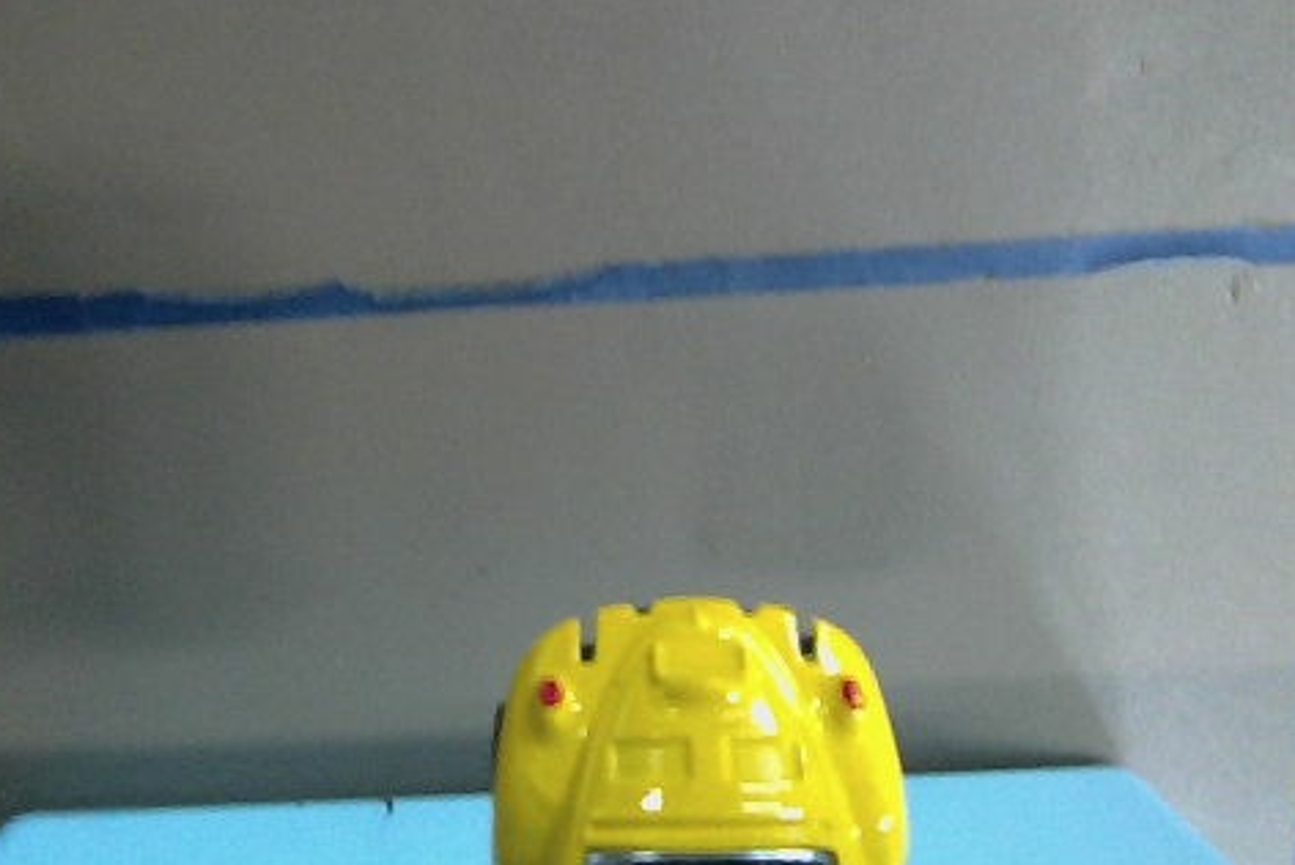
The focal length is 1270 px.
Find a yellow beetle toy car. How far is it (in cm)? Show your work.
Pixel: (701, 783)
Edges: (495, 777), (901, 777)
Apparent size = 901 - 495 = 406 px
True size ≈ 4.7 cm
Depth = focal length · true size / apparent size = 1270 · 4.7 / 406 = 14.7 cm
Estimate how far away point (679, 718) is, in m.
0.144
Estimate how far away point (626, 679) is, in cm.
14.8
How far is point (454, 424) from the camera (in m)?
0.303
